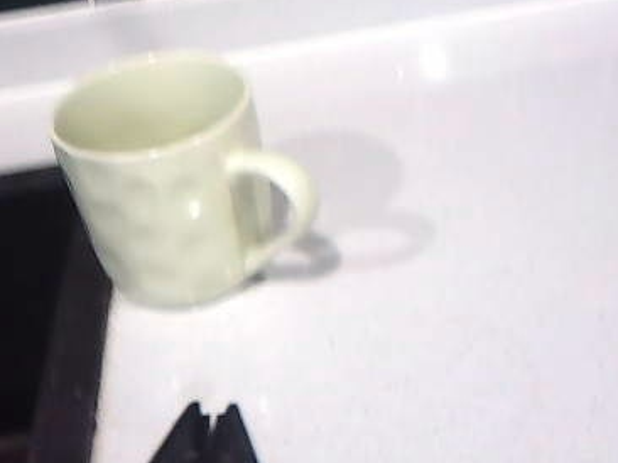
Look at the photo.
With respect to the gripper tips, the lateral displacement of the mug near column 168, row 179 is 4.5 centimetres left.
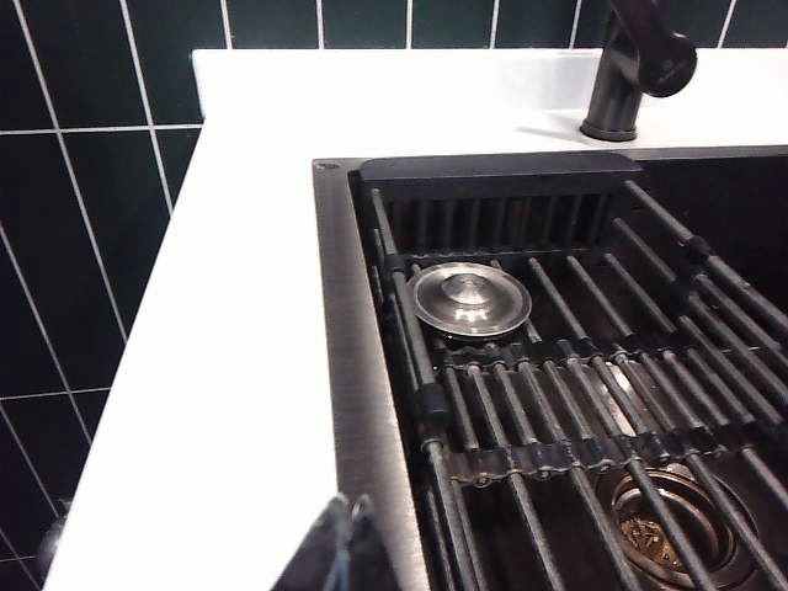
With respect to the gripper tips, the lateral displacement of the round metal drain cover near column 469, row 301 is 5.0 centimetres right.
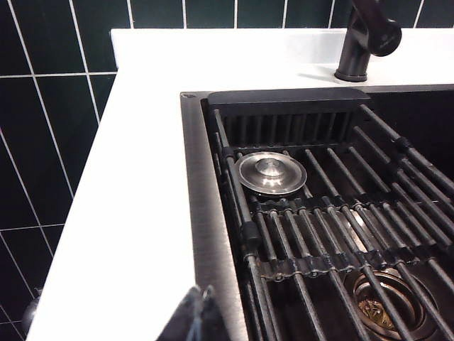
With respect to the gripper tips, the lateral displacement of the round metal strainer lid near column 269, row 173 is 4.9 centimetres right.
